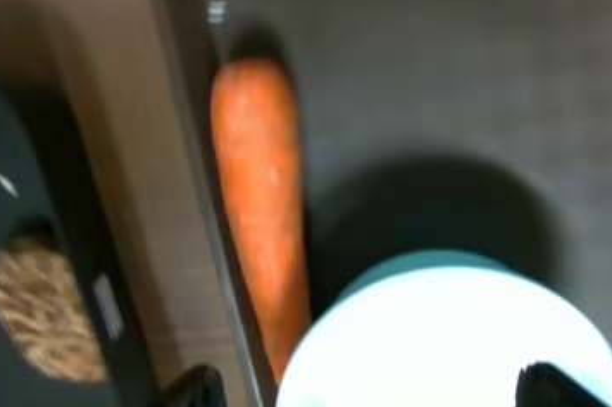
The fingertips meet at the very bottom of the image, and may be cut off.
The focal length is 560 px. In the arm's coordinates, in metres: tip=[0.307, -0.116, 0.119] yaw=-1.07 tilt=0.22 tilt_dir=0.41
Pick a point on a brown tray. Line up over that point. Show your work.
Brown tray: at (605, 57)
Where the gripper would land: (362, 201)
Offset right in the image ≈ 0.091 m
Offset up in the image ≈ 0.056 m
Image right, in the arm's axes = (cos(yaw), sin(yaw)) = (cos(-1.07), sin(-1.07)) = (0.480, -0.877)
Image up, in the arm's axes = (-sin(yaw), cos(yaw)) = (0.877, 0.480)
Move = offset right × image right + offset up × image up = 0.091 × (0.480, -0.877) + 0.056 × (0.877, 0.480) = (0.093, -0.053) m
Target = tip + move = (0.307, -0.116) + (0.093, -0.053) = (0.400, -0.169) m
Length of the move = √(0.093² + (-0.053)²) = 0.107 m
Lined up before moving (within 0.02 m)? 0.107 ≥ 0.02, so no
